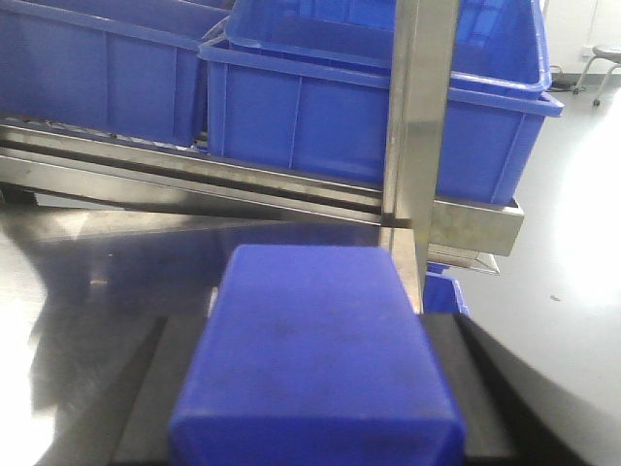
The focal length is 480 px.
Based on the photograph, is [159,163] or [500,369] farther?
[159,163]

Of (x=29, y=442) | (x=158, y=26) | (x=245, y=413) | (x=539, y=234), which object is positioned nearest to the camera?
(x=245, y=413)

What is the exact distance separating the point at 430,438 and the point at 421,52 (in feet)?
1.603

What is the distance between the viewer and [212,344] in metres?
0.085

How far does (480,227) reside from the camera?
635 millimetres

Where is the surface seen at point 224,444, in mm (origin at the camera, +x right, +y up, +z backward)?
(-13, -34, -71)

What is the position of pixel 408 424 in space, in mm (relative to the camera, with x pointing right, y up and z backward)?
(14, -29, -68)

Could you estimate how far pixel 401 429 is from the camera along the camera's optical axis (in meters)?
0.069

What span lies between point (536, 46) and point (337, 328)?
25.69 inches

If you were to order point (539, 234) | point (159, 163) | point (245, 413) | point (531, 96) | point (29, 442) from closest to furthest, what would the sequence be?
1. point (245, 413)
2. point (29, 442)
3. point (531, 96)
4. point (159, 163)
5. point (539, 234)

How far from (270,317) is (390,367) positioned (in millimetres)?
26

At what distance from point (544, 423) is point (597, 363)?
1.554m

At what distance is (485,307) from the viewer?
62.85 inches

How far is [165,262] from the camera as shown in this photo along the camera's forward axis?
530 mm

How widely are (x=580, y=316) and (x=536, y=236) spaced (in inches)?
20.49

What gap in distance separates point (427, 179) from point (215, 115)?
29.5cm

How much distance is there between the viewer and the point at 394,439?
69 mm

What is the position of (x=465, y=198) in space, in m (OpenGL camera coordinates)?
(0.205, 0.025, -0.639)

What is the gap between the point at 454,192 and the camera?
639 millimetres

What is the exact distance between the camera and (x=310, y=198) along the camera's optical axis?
0.656m

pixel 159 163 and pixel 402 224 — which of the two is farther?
pixel 159 163

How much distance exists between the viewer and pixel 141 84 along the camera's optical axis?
2.276 feet
